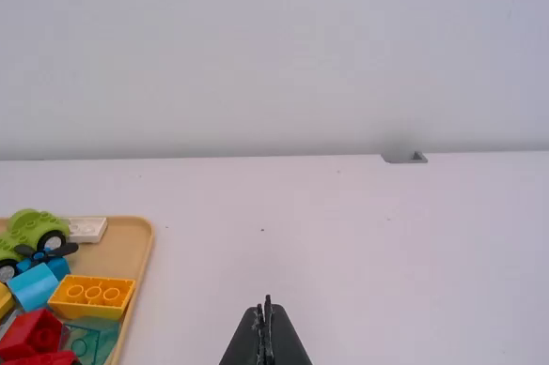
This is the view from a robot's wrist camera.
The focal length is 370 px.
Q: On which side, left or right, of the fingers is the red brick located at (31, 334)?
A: Left.
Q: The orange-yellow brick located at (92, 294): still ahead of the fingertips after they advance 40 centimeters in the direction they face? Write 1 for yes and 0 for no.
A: 0
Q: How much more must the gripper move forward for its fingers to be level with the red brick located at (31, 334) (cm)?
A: Approx. 12.3 centimeters.
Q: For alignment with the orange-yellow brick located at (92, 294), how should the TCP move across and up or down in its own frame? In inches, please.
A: Left: 5.5 inches / down: 5.5 inches.
